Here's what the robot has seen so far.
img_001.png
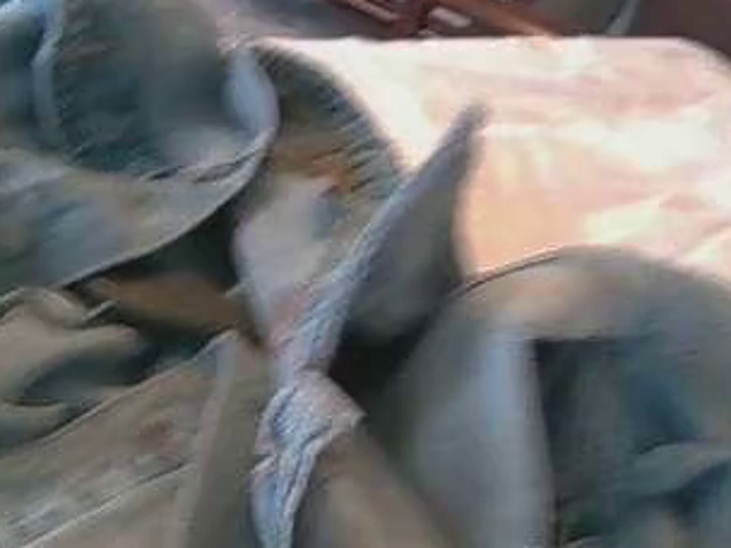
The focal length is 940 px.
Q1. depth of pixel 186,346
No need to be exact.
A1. That's 39 cm.

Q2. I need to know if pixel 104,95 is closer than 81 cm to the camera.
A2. yep

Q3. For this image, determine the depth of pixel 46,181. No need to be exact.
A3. It's roughly 40 cm from the lens.

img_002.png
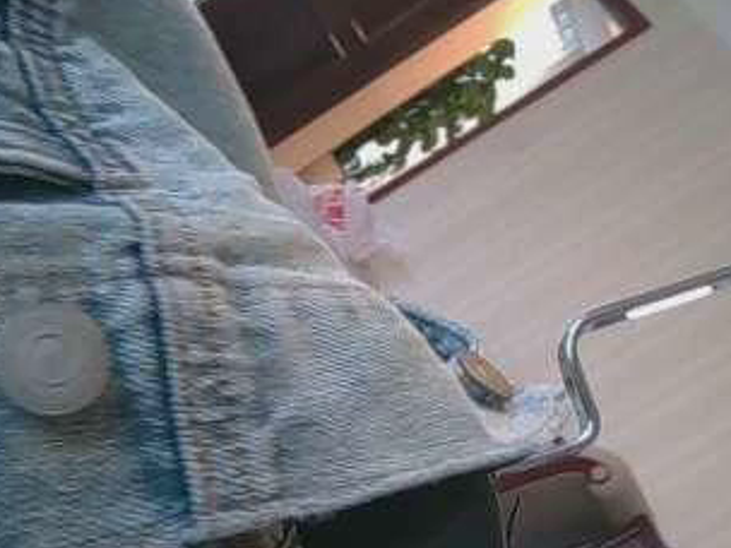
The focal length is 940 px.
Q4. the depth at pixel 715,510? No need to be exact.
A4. Close to 319 cm.

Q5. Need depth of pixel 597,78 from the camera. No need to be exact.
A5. Approximately 431 cm.

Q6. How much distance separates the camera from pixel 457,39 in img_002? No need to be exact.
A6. Estimated at 482 cm.

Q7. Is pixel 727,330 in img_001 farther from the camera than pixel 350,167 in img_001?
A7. nope

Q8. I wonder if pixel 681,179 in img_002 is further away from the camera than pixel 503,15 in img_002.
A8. nope

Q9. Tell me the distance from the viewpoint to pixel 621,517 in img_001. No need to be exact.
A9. I'd estimate 34 cm.

